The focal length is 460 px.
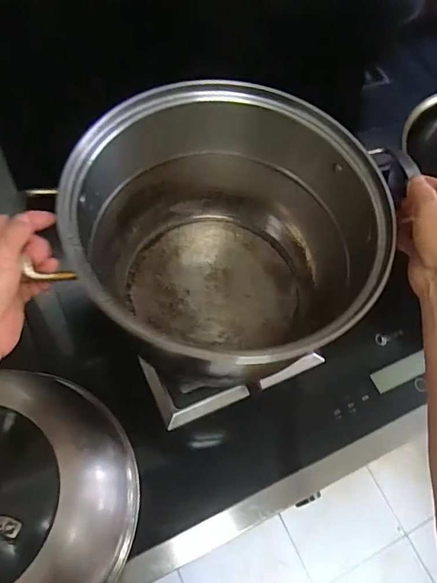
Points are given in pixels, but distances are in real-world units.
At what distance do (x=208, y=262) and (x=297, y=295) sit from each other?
12.1 centimetres

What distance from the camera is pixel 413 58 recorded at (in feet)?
2.85

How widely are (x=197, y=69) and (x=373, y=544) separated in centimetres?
117.3

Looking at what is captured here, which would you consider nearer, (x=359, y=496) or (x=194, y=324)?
(x=194, y=324)

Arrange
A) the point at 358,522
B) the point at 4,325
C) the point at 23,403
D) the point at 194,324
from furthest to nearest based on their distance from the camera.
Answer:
the point at 358,522 → the point at 194,324 → the point at 23,403 → the point at 4,325

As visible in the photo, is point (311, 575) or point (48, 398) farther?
point (311, 575)

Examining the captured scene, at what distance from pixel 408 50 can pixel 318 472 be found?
2.569 ft

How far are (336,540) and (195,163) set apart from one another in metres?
1.06

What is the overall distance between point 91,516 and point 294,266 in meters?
0.36

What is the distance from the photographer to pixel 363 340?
0.75 m

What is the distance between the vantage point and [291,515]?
1.20m

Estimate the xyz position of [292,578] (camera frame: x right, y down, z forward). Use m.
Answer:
(0.191, 0.738, 1.167)

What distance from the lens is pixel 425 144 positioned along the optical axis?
68.0 cm

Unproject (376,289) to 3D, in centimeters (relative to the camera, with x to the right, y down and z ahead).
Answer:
(13.5, -0.2, 38.8)

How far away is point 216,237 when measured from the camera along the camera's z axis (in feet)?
1.99

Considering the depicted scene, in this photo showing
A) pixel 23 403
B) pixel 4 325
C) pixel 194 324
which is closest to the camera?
pixel 4 325

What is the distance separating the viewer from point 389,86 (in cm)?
89.4

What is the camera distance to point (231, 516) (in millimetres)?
509

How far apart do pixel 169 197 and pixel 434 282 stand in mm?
343

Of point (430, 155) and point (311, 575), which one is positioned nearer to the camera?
point (430, 155)

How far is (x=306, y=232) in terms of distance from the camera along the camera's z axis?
58.4 centimetres

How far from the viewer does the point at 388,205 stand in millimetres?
430

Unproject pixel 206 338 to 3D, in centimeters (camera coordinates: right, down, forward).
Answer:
(-1.4, 5.7, 54.6)
